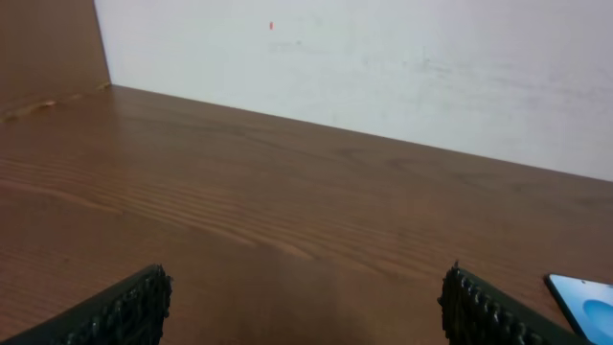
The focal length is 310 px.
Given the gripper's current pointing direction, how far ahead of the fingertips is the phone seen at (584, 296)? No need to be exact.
around 16 cm

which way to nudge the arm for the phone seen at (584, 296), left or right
right

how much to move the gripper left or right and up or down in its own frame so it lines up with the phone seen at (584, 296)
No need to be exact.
right 28 cm and down 18 cm

